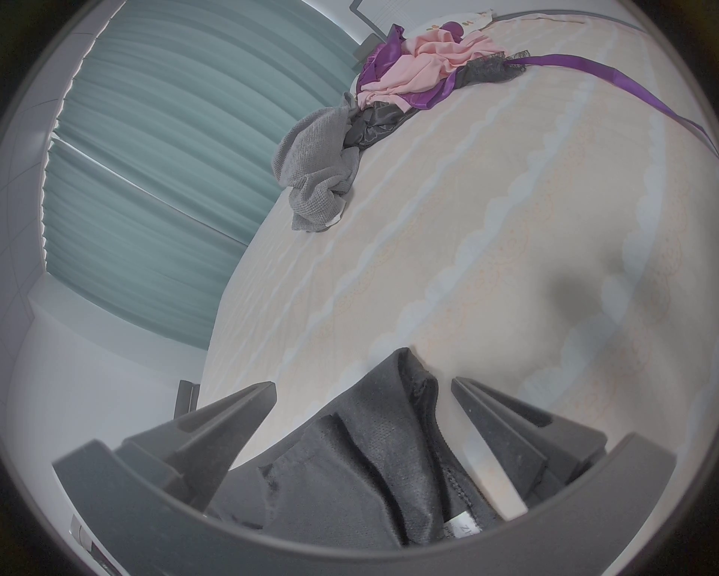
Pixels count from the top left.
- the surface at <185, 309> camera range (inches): 62.1
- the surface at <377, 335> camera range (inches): 5.1
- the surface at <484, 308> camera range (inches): 3.5
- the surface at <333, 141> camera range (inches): 10.4
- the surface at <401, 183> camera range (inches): 7.1
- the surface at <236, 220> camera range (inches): 50.7
